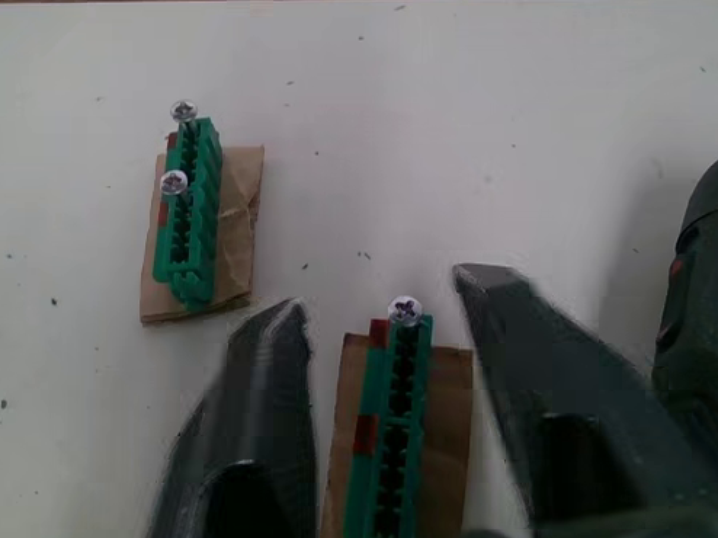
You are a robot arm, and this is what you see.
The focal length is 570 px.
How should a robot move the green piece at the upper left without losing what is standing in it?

Keep it upright and move it gently so the screws don't tip or fall out.

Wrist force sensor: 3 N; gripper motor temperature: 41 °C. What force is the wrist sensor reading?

3 N

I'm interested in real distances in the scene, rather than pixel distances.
Tell me the distance between the point at column 252, row 195 and the point at column 428, row 223.

The vector from the point at column 252, row 195 to the point at column 428, row 223 has a length of 1.7 in.

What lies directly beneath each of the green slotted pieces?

A piece of brown cardboard lies under each one.

Give me the direct distance from the point at column 173, row 383 to the point at column 227, row 124.

The distance separating the point at column 173, row 383 and the point at column 227, row 124 is roughly 2.6 in.

The green screw holder located at column 400, row 418 from the point at column 691, row 242, distance?

The real-world distance between the green screw holder located at column 400, row 418 and the point at column 691, row 242 is approximately 2.8 in.

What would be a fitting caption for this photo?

A gripper's dark fingers reach around one of two green slotted pieces on a pale, speckled surface.

